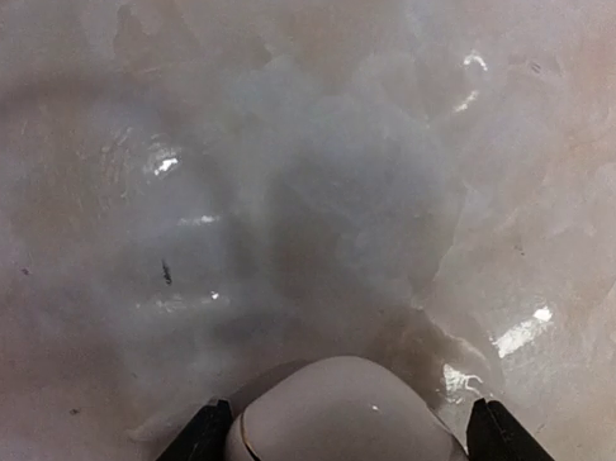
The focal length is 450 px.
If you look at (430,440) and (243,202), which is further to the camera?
(243,202)

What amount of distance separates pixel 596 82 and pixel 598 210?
38 millimetres

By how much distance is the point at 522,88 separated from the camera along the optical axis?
10.5cm

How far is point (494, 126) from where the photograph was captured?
0.105 metres

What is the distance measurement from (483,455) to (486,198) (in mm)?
61

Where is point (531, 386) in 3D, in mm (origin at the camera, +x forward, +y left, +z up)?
(110, -62, -45)

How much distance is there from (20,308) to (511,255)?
0.125 metres

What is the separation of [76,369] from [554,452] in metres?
0.138

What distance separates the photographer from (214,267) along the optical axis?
0.327 ft

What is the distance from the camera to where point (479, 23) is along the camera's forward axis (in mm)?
103

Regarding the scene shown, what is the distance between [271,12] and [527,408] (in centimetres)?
12.6

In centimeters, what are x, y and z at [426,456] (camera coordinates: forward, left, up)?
(7.6, -2.2, -4.4)

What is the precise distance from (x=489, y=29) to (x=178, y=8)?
80mm

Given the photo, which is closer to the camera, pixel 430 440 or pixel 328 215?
pixel 430 440

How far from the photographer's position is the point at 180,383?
0.100 meters

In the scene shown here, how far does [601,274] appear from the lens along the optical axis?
0.111 meters

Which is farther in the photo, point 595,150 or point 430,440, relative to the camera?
point 595,150

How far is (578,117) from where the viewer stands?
0.353 ft

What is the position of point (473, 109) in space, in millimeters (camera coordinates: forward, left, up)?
(104, -41, 30)

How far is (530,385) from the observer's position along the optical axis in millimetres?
110

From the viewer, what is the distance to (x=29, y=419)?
0.096m
